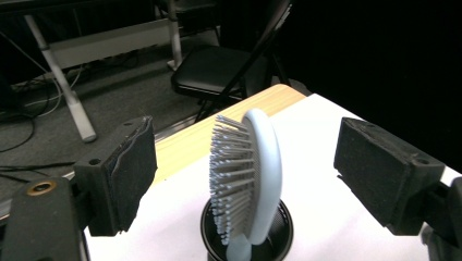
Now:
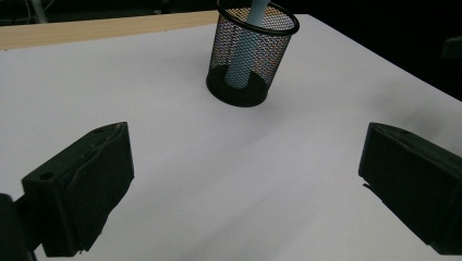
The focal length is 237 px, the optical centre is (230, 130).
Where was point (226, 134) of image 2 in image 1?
out of view
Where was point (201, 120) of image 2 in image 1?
out of view
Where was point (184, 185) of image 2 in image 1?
out of view
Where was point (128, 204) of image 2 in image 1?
out of view
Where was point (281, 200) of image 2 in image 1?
out of view
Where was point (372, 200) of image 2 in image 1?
out of view
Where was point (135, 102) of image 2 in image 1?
out of view
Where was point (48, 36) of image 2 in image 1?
hidden
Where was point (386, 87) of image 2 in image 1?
hidden
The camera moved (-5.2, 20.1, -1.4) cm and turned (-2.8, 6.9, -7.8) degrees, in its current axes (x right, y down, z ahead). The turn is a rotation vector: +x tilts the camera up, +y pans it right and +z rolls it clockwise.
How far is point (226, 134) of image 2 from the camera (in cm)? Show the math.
Same point in image 1: out of view, so can't triangulate
Depth ≈ 25.4 cm
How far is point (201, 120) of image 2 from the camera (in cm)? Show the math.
Same point in image 1: out of view, so can't triangulate
Depth ≈ 26.0 cm
